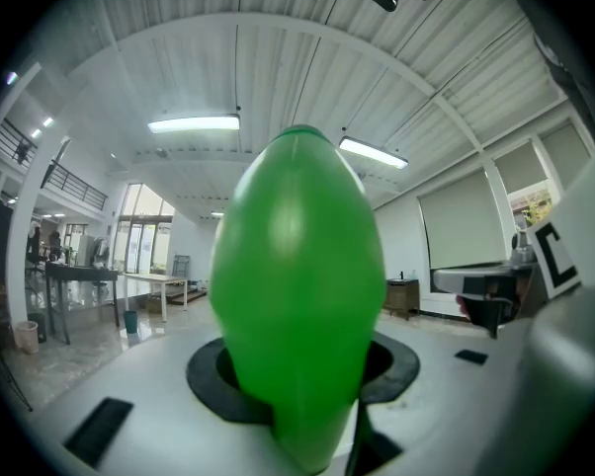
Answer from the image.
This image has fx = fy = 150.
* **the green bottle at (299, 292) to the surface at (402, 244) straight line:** 4.2 m
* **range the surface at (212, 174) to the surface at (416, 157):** 4.0 m
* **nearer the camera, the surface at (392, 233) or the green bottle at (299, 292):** the green bottle at (299, 292)
